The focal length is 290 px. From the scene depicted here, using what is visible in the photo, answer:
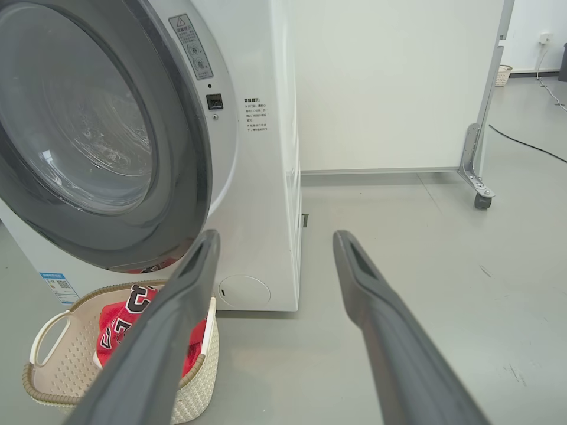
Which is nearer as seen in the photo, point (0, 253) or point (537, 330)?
point (537, 330)

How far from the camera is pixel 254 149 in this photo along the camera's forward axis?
407 millimetres

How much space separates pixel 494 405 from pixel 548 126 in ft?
5.384

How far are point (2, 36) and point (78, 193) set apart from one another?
0.797ft

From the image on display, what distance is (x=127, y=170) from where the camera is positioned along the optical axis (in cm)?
48.9

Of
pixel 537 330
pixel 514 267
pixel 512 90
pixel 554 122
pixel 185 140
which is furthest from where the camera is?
pixel 512 90

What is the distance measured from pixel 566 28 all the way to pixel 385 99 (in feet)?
9.041

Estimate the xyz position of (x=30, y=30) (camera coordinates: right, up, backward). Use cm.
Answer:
(-33.7, 24.4, -35.0)

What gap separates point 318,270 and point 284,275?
0.213 meters

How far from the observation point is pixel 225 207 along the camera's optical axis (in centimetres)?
46.4

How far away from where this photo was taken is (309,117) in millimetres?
987

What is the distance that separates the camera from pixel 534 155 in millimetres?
1233

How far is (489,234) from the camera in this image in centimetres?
81.4

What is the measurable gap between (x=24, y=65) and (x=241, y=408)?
0.625 metres

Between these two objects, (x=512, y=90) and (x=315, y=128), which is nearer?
(x=315, y=128)

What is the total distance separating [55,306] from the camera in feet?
2.251

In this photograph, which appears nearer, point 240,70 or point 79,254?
point 240,70

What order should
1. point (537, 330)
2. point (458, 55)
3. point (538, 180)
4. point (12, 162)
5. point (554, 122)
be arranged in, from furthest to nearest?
1. point (554, 122)
2. point (538, 180)
3. point (458, 55)
4. point (537, 330)
5. point (12, 162)

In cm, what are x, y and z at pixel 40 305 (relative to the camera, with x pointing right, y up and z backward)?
(-62.5, -24.0, -69.2)

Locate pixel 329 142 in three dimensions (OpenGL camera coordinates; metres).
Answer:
(0.158, 0.245, -1.032)

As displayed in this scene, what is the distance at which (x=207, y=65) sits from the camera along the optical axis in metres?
0.362

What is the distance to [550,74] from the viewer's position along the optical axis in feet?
8.538

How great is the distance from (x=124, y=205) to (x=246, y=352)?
0.352 m
